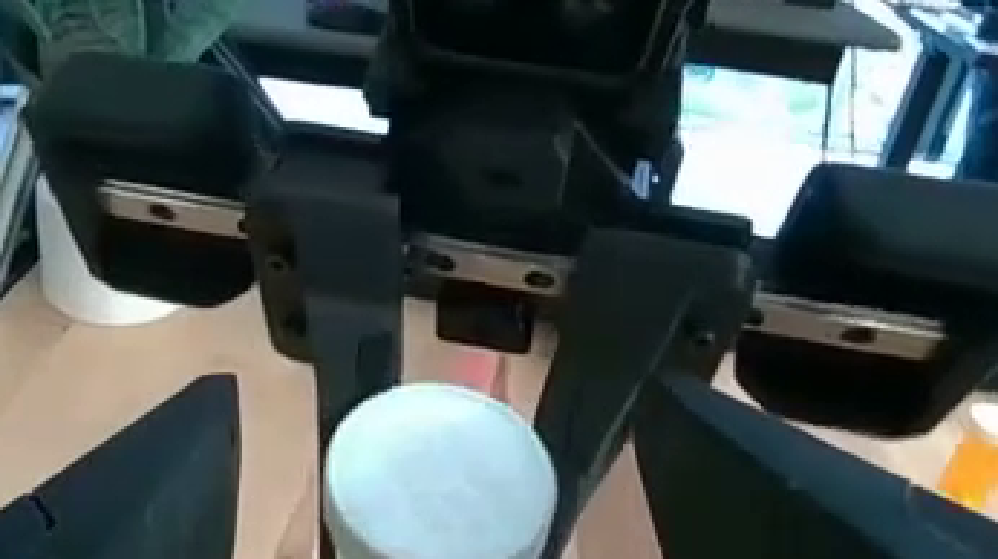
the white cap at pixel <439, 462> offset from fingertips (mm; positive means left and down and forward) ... [2, 5, -5]
